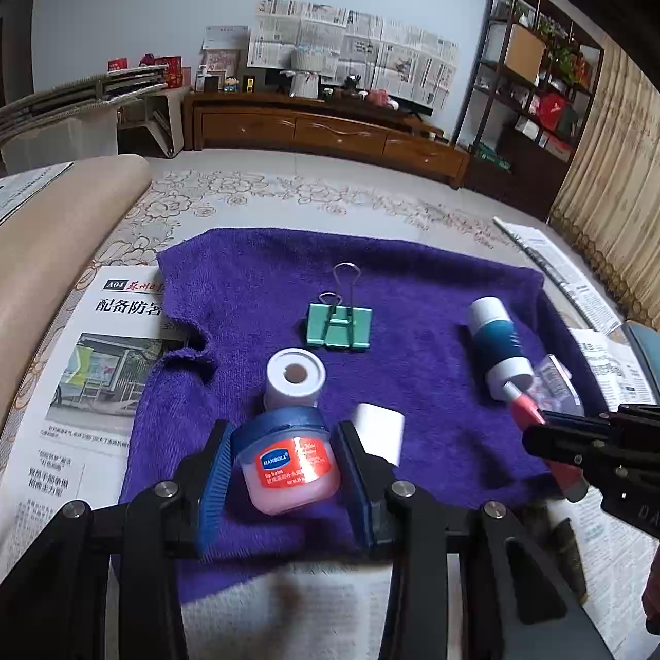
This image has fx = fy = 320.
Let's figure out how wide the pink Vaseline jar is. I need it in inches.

Probably around 1.3 inches.

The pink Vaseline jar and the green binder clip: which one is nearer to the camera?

The pink Vaseline jar is nearer the lens.

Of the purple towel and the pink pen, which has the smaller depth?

It's the pink pen.

